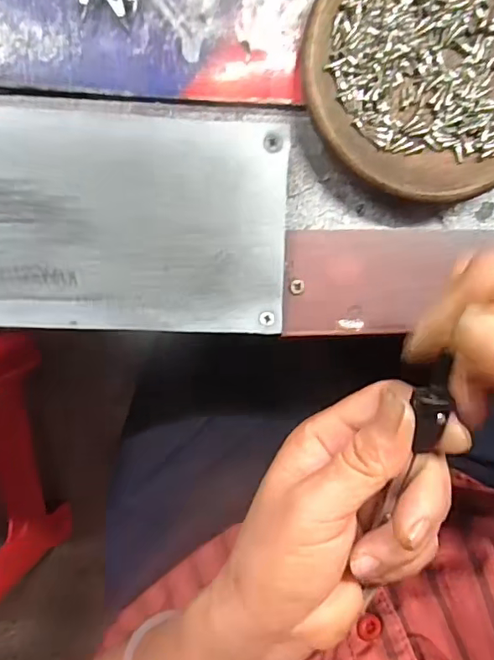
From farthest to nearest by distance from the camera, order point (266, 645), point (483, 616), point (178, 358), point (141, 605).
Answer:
point (178, 358) → point (141, 605) → point (483, 616) → point (266, 645)

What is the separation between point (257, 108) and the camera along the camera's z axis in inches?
9.98

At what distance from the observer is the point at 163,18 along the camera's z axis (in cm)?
24.6

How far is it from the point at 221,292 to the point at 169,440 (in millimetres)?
148

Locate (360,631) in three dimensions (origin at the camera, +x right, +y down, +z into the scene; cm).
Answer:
(6.0, 15.9, 26.5)

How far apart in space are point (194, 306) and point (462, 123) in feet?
0.500

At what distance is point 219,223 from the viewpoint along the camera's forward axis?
24.6 cm

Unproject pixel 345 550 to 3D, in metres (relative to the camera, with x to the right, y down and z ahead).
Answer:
(0.039, 0.087, 0.200)

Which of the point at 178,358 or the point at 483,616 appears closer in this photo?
the point at 483,616

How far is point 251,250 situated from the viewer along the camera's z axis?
247 millimetres

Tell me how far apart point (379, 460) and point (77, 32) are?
22.4 centimetres

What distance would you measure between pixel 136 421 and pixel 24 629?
2.393 feet

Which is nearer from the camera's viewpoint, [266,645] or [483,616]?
[266,645]

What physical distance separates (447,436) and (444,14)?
0.193m

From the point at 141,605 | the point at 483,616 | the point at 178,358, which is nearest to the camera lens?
the point at 483,616

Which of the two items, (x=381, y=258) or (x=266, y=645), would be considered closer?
(x=266, y=645)

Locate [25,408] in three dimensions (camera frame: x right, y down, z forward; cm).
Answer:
(-31.8, 11.7, 77.3)

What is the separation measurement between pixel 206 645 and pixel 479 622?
0.129 metres

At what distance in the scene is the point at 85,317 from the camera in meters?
0.239

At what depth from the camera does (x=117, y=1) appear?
24.3 cm

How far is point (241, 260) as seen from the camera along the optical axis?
0.247 m

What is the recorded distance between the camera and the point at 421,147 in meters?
0.249

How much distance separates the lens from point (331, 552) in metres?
0.197
